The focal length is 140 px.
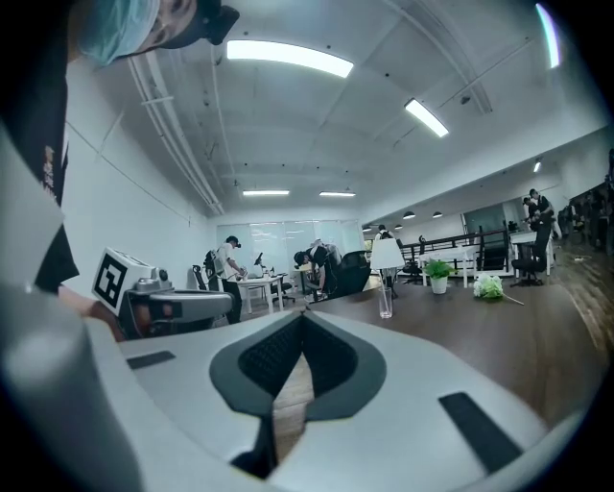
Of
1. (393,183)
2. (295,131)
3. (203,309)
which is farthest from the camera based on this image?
(393,183)

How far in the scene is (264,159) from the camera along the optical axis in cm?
354.1

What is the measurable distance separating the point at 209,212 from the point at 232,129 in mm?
2860

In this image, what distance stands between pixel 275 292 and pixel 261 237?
194.2cm

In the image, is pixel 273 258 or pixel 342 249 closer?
pixel 273 258

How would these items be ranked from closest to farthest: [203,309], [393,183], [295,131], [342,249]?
1. [203,309]
2. [295,131]
3. [393,183]
4. [342,249]

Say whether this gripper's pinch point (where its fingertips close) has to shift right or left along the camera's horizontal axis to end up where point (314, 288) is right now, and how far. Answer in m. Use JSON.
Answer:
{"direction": "right", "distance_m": 0.090}

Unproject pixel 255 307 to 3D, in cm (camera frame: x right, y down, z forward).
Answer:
(-127.6, 160.7, 333.7)

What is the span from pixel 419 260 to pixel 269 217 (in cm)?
452.0

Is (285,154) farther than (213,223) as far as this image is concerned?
No

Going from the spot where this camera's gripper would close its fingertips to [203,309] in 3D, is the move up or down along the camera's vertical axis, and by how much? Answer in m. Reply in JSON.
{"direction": "down", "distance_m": 0.028}

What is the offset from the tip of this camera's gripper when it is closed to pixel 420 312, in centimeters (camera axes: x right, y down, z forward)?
(52.5, 26.2, 41.7)

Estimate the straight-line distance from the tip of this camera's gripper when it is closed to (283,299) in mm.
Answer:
4136

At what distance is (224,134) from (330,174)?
350.4 cm

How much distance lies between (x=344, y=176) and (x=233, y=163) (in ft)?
11.629

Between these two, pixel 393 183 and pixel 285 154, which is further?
pixel 393 183

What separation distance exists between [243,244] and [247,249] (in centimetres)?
22.0

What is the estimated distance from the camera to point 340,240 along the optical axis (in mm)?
5420

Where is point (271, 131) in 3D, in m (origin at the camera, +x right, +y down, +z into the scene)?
(-0.746, -2.408, 2.611)

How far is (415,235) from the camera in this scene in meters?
5.857

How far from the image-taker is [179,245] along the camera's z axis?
95.40 inches

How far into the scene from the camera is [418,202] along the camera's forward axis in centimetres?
337.8

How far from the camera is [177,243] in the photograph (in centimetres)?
235.0

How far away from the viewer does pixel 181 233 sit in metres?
2.526

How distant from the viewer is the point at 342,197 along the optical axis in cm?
574.1

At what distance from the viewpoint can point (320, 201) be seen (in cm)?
544.3

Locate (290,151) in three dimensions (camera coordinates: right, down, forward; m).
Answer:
(-0.428, -2.374, 3.359)
